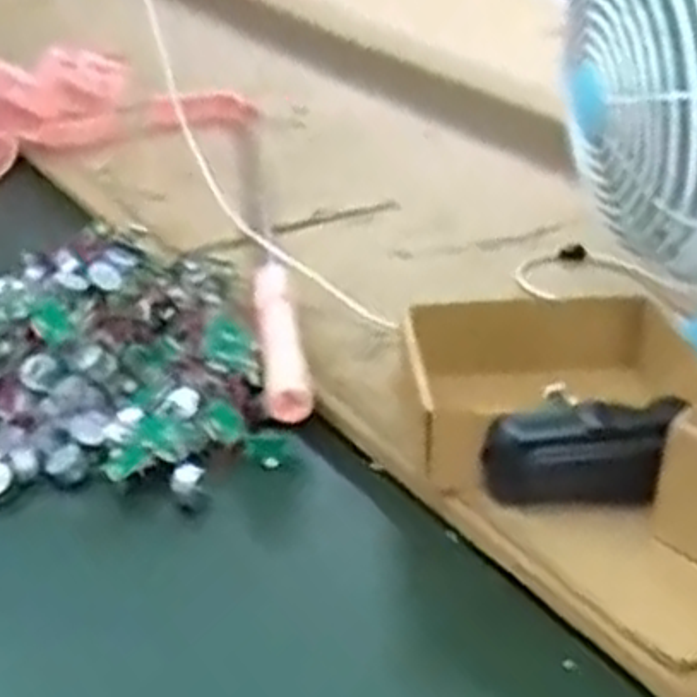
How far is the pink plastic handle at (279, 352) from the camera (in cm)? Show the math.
Endpoints: (274, 261), (290, 424)
Physical size ≈ 10.8 cm
Size in the image = √((290 - 274)² + (424 - 261)²) = 164 px
Focal length ≈ 1170 px
Depth = focal length · physical size / size in the image = 1170 · 10.8 / 164 = 77.0 cm
